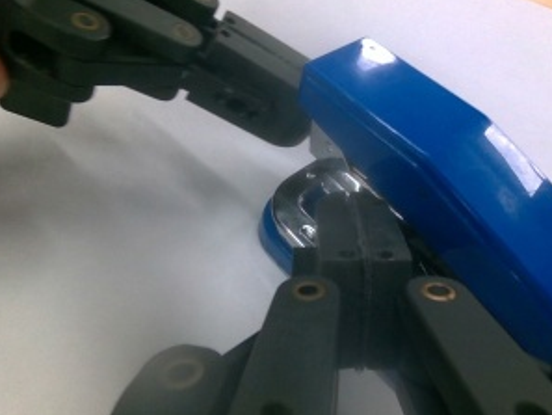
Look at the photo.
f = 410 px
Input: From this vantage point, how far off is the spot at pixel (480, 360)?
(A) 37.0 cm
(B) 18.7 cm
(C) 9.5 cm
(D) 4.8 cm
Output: (D)
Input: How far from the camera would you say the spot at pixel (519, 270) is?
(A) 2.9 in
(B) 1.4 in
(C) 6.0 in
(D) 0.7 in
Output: (A)
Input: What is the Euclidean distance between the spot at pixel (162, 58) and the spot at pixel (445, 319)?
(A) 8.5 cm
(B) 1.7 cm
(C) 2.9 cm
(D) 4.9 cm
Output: (A)
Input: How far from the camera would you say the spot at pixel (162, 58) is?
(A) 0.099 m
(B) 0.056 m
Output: (A)
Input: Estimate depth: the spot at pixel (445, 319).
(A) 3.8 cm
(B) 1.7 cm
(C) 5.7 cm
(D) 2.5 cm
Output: (C)
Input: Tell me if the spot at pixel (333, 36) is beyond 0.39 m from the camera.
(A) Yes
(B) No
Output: (B)
